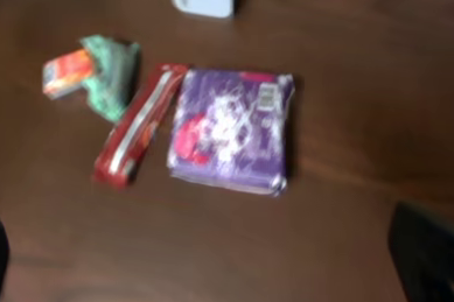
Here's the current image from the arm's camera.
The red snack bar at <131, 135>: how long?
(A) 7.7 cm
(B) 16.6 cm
B
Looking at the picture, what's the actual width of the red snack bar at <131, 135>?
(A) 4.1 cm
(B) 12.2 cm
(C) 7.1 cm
A
